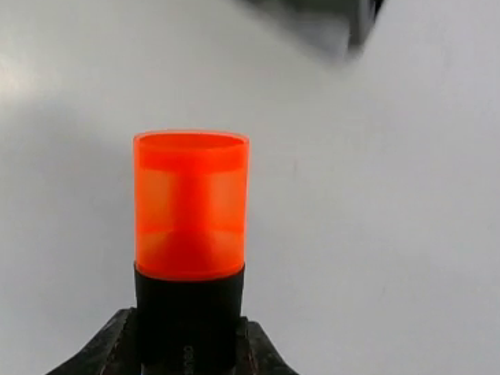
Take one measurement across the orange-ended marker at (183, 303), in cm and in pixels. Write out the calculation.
True size ≈ 2.7 cm
Opposite edges: (137, 303), (240, 303)
Size in the image = 240 − 137 = 103 px
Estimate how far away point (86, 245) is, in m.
0.269
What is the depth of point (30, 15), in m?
0.238
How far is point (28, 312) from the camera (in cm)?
26.8
